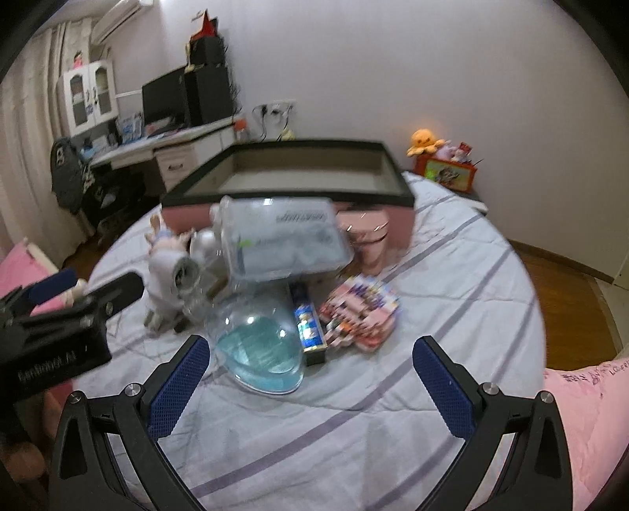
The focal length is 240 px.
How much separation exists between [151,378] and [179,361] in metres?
0.01

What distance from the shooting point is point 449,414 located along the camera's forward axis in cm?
6.7

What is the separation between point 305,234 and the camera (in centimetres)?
17.5

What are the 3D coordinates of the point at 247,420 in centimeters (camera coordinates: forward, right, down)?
(12.2, -3.7, 9.0)

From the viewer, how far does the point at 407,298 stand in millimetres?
188

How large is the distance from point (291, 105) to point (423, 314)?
4.889ft

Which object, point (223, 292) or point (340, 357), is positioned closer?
point (340, 357)

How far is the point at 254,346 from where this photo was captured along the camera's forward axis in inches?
6.15

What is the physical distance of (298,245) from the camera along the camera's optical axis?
17.1cm

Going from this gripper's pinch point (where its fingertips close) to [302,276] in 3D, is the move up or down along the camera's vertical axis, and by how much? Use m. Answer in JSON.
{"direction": "up", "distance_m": 0.032}

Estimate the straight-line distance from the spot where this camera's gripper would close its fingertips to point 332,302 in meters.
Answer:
0.04

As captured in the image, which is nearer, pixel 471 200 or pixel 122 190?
pixel 471 200

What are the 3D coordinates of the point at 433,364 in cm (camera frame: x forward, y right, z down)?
(8.5, 5.1, 3.9)

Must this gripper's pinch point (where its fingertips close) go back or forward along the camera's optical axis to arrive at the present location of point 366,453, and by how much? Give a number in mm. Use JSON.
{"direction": "back", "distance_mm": 25}

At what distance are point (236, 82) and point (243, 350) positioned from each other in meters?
1.68

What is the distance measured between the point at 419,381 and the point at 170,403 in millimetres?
142

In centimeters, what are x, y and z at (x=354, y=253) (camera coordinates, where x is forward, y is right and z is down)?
(19.8, 3.8, -1.3)

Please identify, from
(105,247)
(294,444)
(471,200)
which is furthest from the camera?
(105,247)

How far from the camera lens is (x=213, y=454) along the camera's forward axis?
10.2 centimetres

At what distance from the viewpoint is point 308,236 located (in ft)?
0.57

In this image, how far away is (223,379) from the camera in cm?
14.2

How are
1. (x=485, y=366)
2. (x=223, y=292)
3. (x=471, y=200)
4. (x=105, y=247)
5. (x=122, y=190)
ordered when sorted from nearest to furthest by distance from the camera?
(x=485, y=366), (x=223, y=292), (x=471, y=200), (x=122, y=190), (x=105, y=247)

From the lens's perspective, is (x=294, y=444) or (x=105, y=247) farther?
(x=105, y=247)

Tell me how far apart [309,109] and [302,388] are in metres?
1.50

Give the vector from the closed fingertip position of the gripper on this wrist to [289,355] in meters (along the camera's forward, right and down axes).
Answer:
(0.022, -0.014, 0.020)

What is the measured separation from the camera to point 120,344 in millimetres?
155

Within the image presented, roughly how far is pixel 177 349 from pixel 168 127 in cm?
184.9
